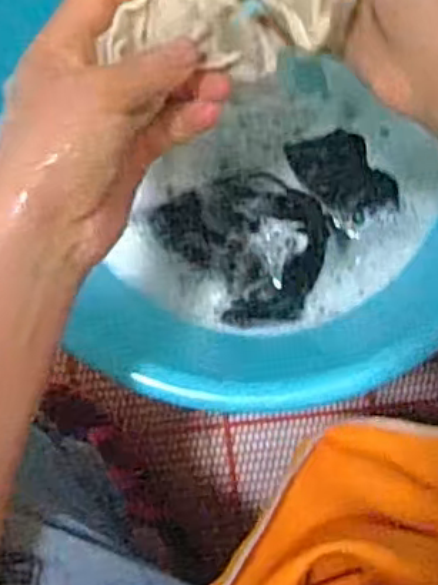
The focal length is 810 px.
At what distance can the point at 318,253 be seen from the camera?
567 mm

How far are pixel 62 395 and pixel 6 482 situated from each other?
0.407m

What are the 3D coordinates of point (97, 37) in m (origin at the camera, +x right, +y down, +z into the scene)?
(-0.050, -0.107, 0.369)

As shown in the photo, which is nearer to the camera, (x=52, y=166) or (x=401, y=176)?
(x=52, y=166)

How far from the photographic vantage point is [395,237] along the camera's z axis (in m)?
0.566

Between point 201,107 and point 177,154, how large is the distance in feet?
0.653

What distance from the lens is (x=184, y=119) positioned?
382mm

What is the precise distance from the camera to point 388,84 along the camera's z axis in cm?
35.7

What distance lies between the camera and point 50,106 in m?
0.334

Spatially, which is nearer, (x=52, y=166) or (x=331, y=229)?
(x=52, y=166)

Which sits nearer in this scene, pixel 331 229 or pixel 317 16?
pixel 317 16

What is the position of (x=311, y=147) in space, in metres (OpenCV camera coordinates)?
(0.064, -0.097, 0.562)

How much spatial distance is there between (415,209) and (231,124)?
5.47 inches

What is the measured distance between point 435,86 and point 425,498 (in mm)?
201

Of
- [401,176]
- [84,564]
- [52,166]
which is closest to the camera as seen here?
[52,166]

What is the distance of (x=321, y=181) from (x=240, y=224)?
0.208 feet

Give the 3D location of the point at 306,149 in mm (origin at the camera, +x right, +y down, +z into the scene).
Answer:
(61, -96, 563)

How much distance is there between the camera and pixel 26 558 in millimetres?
385

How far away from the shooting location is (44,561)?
389mm

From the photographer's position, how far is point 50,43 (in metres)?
0.352

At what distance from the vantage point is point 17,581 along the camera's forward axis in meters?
0.379

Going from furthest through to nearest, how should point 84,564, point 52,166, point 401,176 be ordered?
point 401,176, point 84,564, point 52,166

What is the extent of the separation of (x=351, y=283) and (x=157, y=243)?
0.137m
